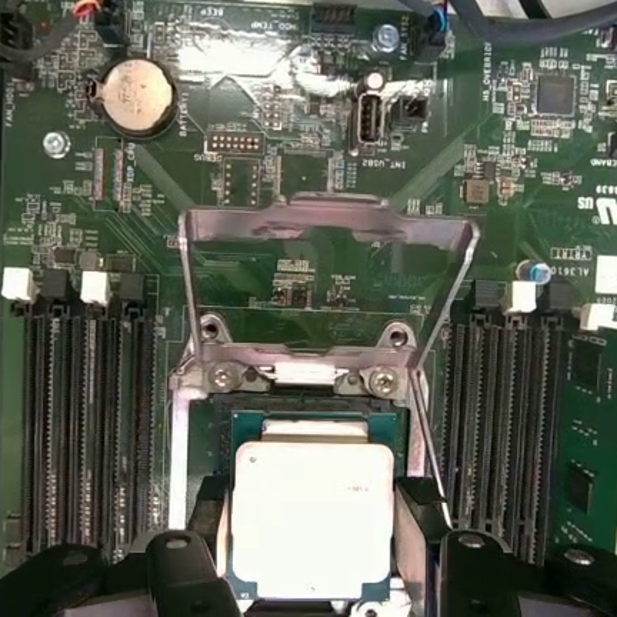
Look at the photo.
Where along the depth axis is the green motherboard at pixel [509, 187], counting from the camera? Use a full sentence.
In camera coordinates, the green motherboard at pixel [509, 187] has a depth of 16.8 centimetres.
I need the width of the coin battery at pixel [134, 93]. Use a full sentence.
Edge to edge, the coin battery at pixel [134, 93] spans 2.2 centimetres.
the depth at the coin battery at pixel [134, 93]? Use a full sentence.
From where the picture was taken, the coin battery at pixel [134, 93] is about 15.9 centimetres away.
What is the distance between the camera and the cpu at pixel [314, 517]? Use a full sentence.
The camera is separated from the cpu at pixel [314, 517] by 14.9 centimetres.
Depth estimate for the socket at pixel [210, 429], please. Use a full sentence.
The socket at pixel [210, 429] has a depth from the camera of 16.8 centimetres.
